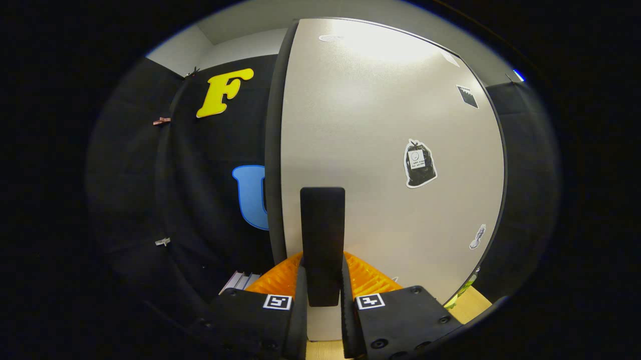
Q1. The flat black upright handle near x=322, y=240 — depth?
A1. 11.2 centimetres

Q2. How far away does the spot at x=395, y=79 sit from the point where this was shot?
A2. 13.5 centimetres

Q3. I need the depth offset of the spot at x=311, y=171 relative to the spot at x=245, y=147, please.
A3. -39.0 centimetres

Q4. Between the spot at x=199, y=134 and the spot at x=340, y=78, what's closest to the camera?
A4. the spot at x=340, y=78

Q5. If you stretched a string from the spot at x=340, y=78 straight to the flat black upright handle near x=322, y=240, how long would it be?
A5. 17.5 centimetres

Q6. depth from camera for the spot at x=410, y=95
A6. 13.8 centimetres

